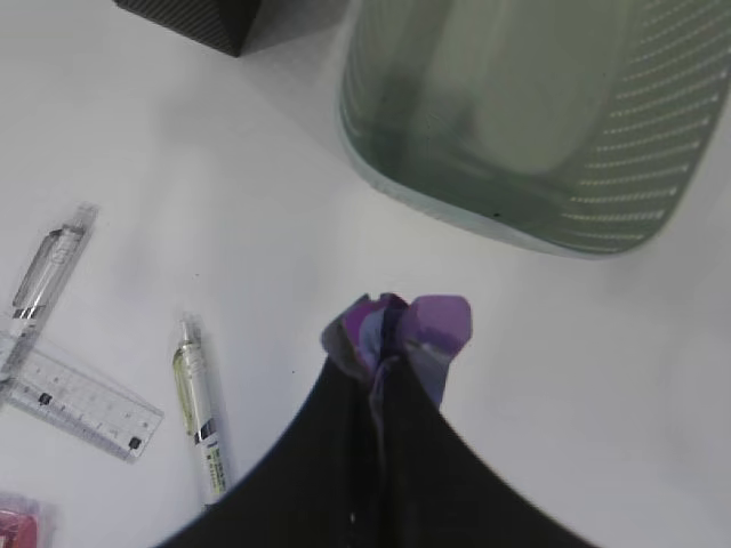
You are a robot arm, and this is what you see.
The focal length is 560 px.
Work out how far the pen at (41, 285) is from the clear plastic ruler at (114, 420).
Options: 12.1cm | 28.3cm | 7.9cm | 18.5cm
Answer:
7.9cm
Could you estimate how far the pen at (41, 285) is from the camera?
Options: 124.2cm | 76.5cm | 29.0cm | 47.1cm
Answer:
29.0cm
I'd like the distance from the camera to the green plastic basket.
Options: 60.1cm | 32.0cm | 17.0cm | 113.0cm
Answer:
32.0cm
